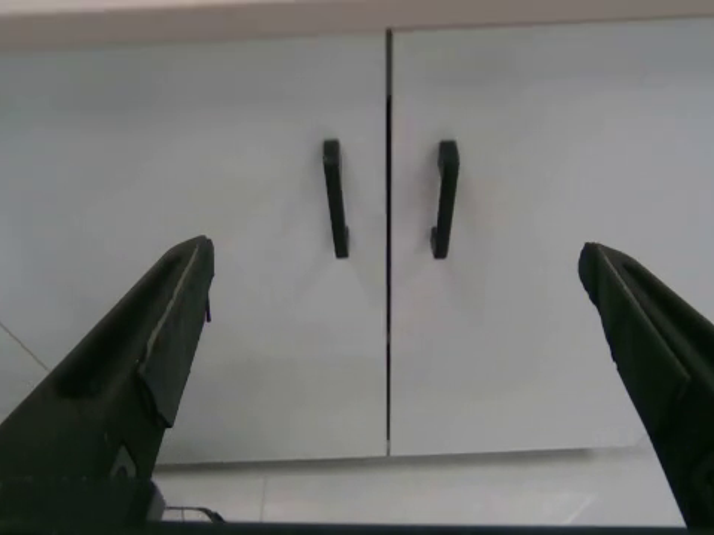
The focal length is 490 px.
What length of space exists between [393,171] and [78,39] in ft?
0.69

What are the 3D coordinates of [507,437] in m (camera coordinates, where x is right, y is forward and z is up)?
(0.214, 0.688, -0.242)

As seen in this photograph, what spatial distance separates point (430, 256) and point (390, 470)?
1.676 feet

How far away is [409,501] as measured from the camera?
768 mm

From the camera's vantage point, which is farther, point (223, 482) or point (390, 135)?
point (223, 482)

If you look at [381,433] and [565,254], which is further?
[381,433]

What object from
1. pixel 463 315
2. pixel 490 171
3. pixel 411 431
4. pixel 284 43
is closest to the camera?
pixel 284 43

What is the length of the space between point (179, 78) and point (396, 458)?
0.69 metres

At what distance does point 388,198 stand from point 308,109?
3.93 inches

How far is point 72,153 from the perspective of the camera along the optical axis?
0.34 metres

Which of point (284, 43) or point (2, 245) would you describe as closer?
point (284, 43)

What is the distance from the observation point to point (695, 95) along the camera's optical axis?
30.9 centimetres

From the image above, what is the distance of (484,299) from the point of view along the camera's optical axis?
465 millimetres

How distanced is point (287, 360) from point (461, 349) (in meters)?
0.19

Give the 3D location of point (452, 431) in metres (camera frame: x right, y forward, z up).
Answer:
(0.132, 0.670, -0.227)

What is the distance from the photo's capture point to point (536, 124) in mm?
327

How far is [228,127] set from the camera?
323mm

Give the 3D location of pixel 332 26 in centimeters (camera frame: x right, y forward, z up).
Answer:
(-1.4, 27.3, 13.6)

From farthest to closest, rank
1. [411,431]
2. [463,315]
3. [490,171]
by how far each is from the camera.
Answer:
[411,431], [463,315], [490,171]

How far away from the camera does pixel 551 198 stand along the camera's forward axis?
37.5 cm

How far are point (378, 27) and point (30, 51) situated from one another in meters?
0.20

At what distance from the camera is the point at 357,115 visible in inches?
12.59

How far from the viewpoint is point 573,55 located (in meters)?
0.29
